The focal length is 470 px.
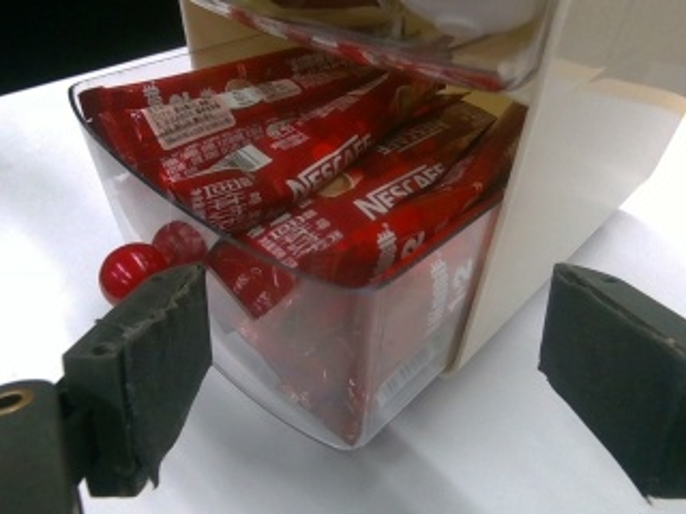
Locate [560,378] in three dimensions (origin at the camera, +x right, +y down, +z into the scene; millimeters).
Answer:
(42, 23, 90)

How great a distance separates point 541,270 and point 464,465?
0.06 metres

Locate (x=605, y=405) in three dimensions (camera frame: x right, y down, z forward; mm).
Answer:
(44, 25, 79)

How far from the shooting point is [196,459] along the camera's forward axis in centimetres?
13.6

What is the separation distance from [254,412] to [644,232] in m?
0.19

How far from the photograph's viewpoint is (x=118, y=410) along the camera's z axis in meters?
0.06

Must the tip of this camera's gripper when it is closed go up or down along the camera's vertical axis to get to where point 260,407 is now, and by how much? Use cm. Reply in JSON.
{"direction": "down", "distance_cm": 4.0}

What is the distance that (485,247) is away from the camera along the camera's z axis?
0.09 m

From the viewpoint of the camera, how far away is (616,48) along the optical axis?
0.10 meters

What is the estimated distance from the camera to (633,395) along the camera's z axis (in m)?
0.07

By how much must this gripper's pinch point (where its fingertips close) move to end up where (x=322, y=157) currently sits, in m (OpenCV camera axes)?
(-0.013, -0.041, 0.040)

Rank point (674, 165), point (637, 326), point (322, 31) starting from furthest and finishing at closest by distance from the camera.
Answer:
point (674, 165) → point (322, 31) → point (637, 326)

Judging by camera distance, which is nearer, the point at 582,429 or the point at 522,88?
the point at 522,88

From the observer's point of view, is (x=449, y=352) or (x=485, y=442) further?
(x=485, y=442)

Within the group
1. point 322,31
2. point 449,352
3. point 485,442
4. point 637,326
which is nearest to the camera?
point 637,326

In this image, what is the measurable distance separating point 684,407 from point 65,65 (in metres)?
0.50

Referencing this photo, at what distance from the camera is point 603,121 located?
116 mm

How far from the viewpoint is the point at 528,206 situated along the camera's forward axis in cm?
10.6

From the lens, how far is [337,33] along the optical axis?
100 millimetres

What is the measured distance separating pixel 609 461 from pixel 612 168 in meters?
0.09

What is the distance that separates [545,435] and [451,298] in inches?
3.34

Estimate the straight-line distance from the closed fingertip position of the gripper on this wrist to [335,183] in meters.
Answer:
0.06

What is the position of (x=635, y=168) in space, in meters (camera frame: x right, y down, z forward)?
(0.111, -0.034, 0.178)

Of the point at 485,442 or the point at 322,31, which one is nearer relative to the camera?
the point at 322,31

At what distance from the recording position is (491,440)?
0.14 m

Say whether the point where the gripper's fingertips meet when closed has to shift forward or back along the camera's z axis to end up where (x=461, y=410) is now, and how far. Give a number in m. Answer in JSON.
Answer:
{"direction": "forward", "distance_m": 0.037}
